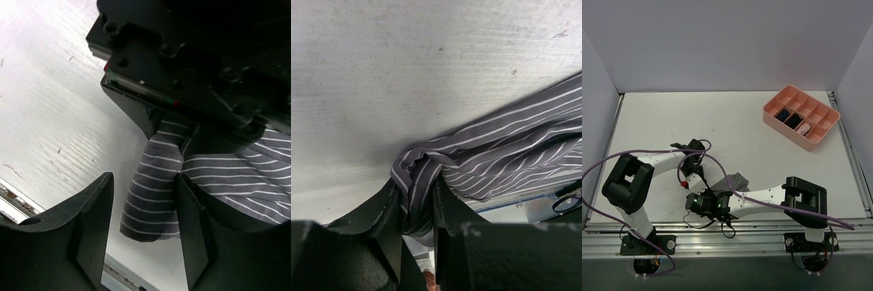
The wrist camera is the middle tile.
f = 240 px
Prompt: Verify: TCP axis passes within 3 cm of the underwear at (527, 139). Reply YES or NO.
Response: NO.

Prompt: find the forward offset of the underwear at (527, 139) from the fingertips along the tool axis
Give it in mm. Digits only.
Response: 14

